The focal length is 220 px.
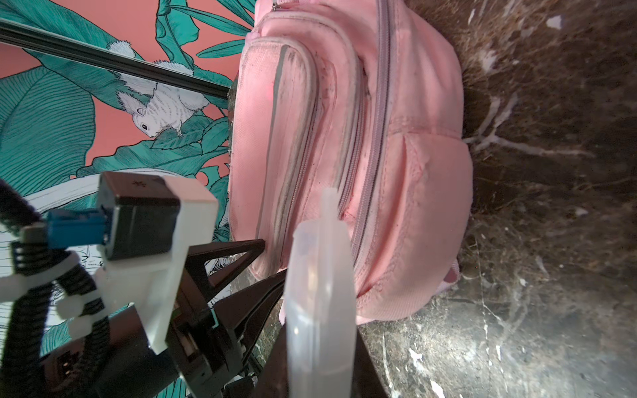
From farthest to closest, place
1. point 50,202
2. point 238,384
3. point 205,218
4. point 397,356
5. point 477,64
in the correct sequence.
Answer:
point 50,202
point 397,356
point 477,64
point 205,218
point 238,384

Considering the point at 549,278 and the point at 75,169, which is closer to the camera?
the point at 549,278

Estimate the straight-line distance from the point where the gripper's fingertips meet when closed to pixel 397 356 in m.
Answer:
0.150

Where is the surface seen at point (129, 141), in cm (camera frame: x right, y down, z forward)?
(-53.0, -17.2, 63.5)

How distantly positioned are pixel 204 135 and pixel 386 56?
0.754 meters

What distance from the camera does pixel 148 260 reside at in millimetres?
111

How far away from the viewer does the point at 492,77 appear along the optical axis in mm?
144

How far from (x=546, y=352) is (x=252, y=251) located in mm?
217

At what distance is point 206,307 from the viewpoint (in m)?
0.149

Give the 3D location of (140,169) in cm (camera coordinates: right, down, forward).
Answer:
(-50.6, -9.9, 64.3)

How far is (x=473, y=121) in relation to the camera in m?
0.153

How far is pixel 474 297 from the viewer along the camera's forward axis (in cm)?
15.1

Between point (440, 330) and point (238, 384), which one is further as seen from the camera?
point (440, 330)

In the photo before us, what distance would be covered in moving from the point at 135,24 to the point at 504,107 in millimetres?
758

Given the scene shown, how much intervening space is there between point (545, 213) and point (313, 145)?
0.481ft

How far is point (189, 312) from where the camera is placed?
0.145m

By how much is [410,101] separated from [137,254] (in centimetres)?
16.3

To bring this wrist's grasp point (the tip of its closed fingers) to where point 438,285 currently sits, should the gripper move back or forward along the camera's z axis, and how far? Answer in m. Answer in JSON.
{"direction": "forward", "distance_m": 0.046}

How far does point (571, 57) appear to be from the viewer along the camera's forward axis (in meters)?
0.116

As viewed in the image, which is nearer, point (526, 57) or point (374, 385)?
point (374, 385)

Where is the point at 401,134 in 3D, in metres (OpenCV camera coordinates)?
(0.049, -0.038, 0.128)

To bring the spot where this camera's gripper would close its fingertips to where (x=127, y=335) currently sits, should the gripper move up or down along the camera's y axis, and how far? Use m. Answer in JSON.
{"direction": "down", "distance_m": 0.024}

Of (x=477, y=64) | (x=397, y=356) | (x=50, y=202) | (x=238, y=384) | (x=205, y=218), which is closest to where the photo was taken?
(x=238, y=384)

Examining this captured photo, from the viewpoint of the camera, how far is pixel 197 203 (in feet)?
0.369

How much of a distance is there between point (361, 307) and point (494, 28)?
19.4 cm

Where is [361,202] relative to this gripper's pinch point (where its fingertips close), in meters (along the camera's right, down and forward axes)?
(0.029, -0.052, 0.044)

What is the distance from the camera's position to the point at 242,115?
0.846 feet
